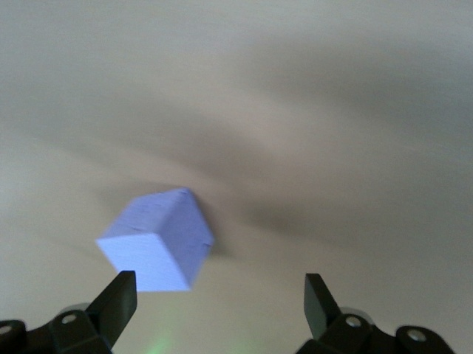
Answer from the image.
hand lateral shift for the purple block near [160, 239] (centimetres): 4.6 left
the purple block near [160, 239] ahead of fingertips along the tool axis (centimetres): 4.2
